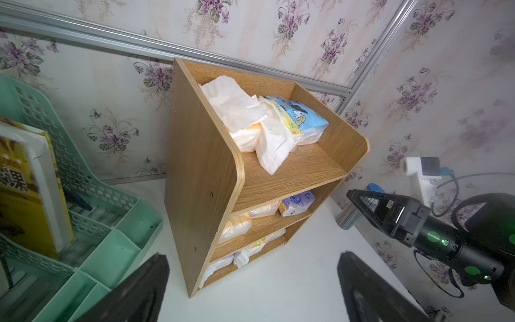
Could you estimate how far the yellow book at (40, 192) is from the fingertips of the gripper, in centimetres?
approx. 40.3 centimetres
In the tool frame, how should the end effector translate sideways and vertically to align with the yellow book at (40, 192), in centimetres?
left by 35.0 centimetres, down by 9.1 centimetres
